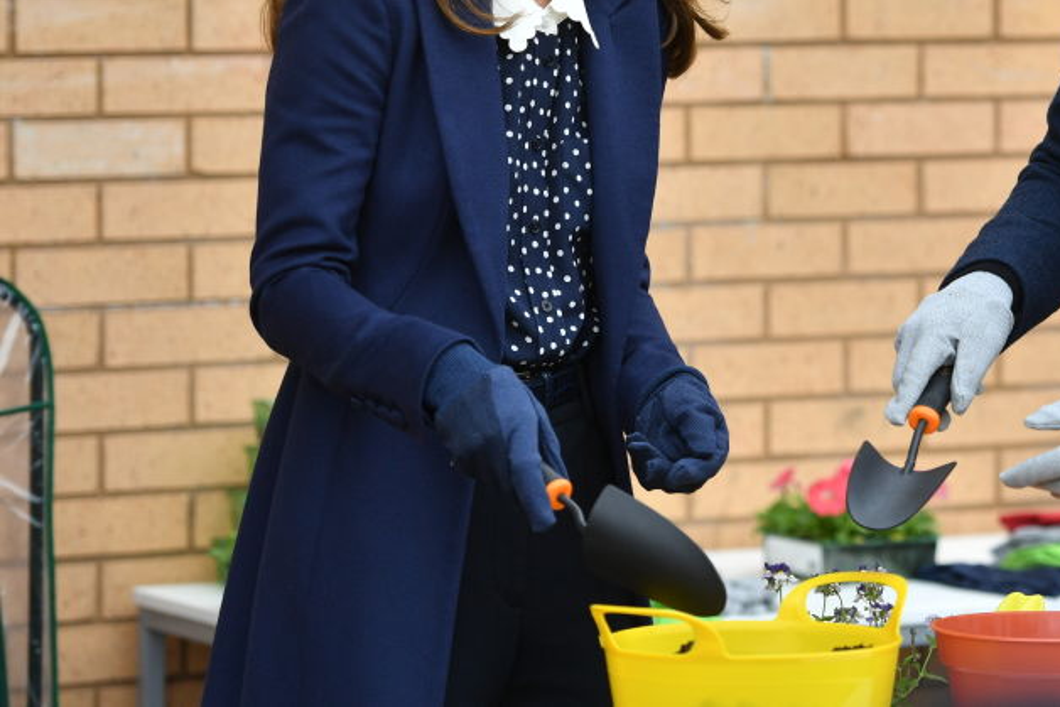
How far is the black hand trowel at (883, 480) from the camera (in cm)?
458.6
